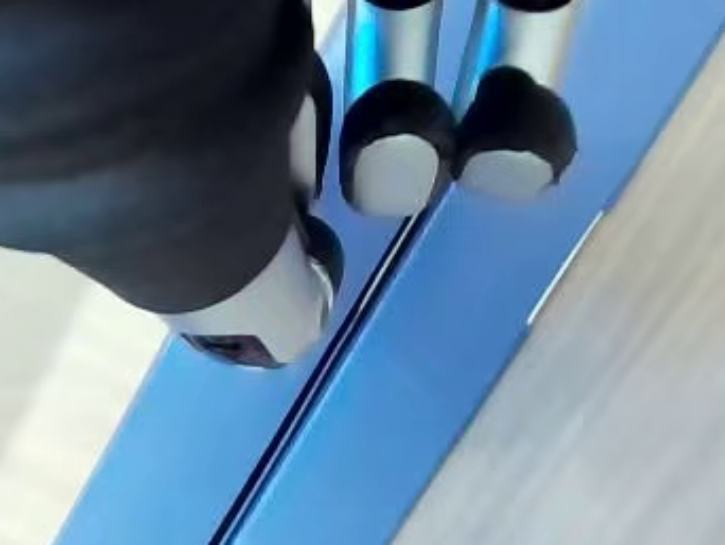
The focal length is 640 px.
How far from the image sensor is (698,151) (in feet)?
0.578

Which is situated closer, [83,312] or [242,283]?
[242,283]

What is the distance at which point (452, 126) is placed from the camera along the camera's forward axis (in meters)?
0.119

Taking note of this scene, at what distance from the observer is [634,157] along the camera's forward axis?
0.199 m

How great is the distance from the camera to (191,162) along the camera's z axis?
6.0 centimetres

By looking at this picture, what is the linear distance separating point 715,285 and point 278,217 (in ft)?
0.365

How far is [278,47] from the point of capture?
2.41 inches

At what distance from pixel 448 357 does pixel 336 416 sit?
0.129 ft

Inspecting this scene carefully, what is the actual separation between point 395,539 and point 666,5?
18.5 centimetres

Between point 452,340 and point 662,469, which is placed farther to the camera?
point 452,340

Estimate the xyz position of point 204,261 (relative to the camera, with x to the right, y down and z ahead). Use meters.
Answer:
(-0.019, -0.001, 0.073)

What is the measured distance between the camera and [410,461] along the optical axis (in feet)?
0.689

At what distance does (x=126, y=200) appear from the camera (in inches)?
2.32

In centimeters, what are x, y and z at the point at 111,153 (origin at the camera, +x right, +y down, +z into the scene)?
(-2.3, -1.1, 5.5)

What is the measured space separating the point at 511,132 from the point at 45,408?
37.8cm

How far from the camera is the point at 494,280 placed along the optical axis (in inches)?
7.84

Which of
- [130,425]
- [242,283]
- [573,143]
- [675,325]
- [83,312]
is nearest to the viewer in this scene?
[242,283]

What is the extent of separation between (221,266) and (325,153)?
0.163 ft

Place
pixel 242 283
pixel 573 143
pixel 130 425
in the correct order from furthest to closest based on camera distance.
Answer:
pixel 130 425
pixel 573 143
pixel 242 283

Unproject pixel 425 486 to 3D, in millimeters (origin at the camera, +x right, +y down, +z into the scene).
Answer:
(20, 70, 214)

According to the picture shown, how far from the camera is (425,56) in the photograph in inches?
4.95

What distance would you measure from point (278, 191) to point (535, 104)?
0.063 meters

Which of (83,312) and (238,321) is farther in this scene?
(83,312)
